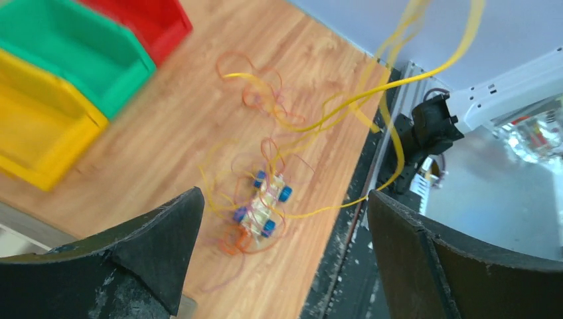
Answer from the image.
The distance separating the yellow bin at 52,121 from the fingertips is 16.8in.
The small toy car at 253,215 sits 16.8in from the camera.
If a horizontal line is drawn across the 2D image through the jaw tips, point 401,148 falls above it.
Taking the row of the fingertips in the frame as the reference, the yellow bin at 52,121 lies above it.
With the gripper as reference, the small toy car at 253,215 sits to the left.
